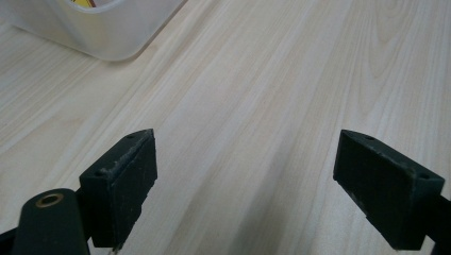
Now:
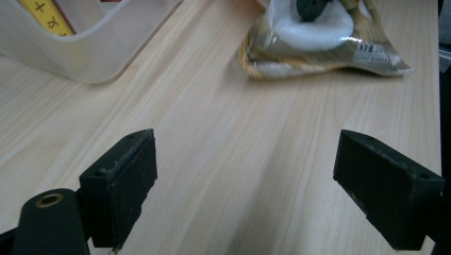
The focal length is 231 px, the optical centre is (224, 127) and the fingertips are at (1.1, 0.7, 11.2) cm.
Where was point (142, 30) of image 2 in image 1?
[162, 9]
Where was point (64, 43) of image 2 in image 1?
[86, 14]
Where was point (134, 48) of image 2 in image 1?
[154, 27]
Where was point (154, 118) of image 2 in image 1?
[174, 98]
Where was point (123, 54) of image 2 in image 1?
[143, 33]
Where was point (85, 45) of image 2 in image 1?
[106, 19]
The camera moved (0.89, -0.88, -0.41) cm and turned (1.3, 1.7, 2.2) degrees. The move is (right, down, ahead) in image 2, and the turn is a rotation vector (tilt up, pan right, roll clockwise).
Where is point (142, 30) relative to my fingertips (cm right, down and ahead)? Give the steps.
Match in image 1: (162, 9)
Lens distortion: small
Corrected for the turn = (162, 9) rotated by (-1.3, -1.7, -2.2) degrees = (151, 17)
Parallax in y = 17 - 30 = -13 px
Pixels from centre = 17 - 127 = -110 px
Depth = (focal length * move down - pixels from centre * move ahead) / parallax = (231 * (-0.88) - (-110) * (-0.41)) / (-13) = (-203.28 - 45.1) / (-13) = -248.38 / (-13) = 19.1 cm
Right of the camera = (x - centre x) * depth / focal length = (142 - 224) * 19.1 / 231 = -6.8 cm
Down from the camera = (y - centre y) * depth / focal length = (30 - 127) * 19.1 / 231 = -8.0 cm
From the fingertips = (right, down, depth) - fingertips = (-6.8, -8.0, 19.1) - (1.1, 0.7, 11.2) = (-7.9, -8.7, 7.9) cm
Between the fingers? no
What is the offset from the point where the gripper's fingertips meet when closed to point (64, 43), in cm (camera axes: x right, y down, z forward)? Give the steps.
Match in image 1: (86, 14)
Lens distortion: small
Corrected for the turn = (86, 14) rotated by (-1.3, -1.7, -2.2) degrees = (74, 24)
Parallax in y = 24 - 43 = -19 px
Pixels from centre = 24 - 127 = -103 px
Depth = (focal length * move down - pixels from centre * move ahead) / parallax = (231 * (-0.88) - (-103) * (-0.41)) / (-19) = (-203.28 - 42.23) / (-19) = -245.51 / (-19) = 12.9 cm
Right of the camera ≈ -9.1 cm
Down from the camera ≈ -4.8 cm
From the fingertips = (right, down, depth) - fingertips = (-9.1, -4.8, 12.9) - (1.1, 0.7, 11.2) = (-10.2, -5.5, 1.7) cm
Between the fingers? no
